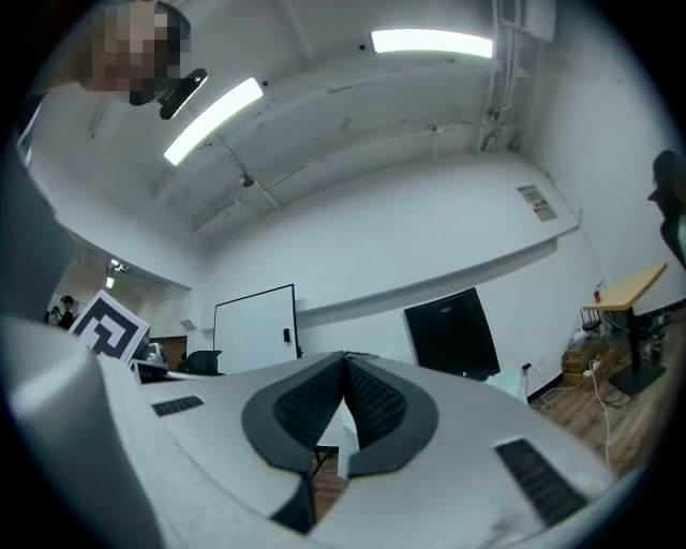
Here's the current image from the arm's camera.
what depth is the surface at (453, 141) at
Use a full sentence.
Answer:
The camera sees the surface at (453, 141) at a depth of 1.58 m.
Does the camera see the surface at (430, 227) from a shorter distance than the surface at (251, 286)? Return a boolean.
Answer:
true
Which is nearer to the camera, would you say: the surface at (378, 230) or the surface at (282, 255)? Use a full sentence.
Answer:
In the comparison between the surface at (378, 230) and the surface at (282, 255), the closer to the camera is the surface at (378, 230).
